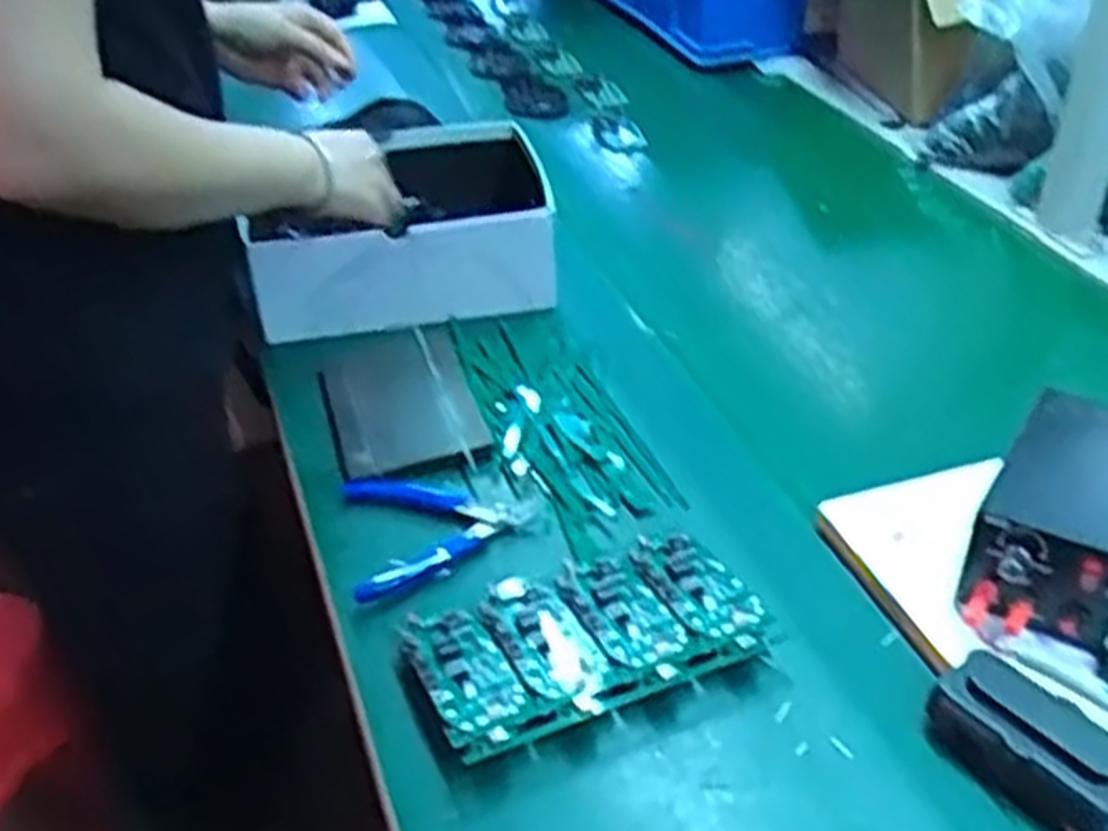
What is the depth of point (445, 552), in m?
0.727
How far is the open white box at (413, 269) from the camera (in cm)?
99.7
